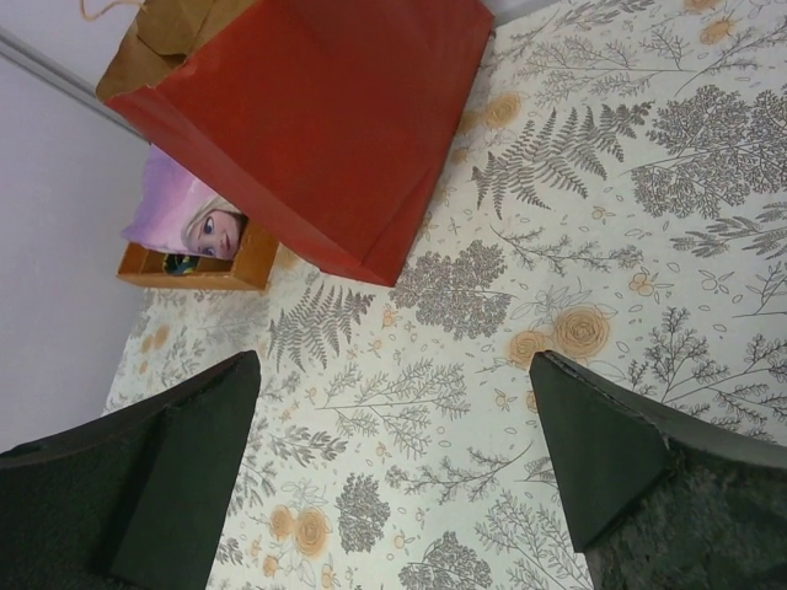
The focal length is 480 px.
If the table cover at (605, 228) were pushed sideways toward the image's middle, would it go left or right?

Left

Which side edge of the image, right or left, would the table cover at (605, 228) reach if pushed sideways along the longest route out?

Left

